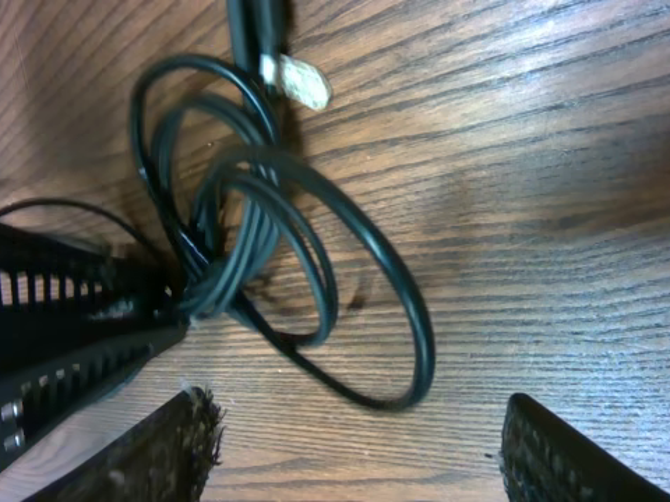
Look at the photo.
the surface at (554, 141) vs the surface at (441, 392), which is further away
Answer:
the surface at (441, 392)
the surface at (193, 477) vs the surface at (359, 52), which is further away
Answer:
the surface at (359, 52)
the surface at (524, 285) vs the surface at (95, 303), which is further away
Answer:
the surface at (95, 303)
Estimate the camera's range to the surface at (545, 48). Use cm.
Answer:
11cm
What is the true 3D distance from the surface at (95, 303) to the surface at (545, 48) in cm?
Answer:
18cm
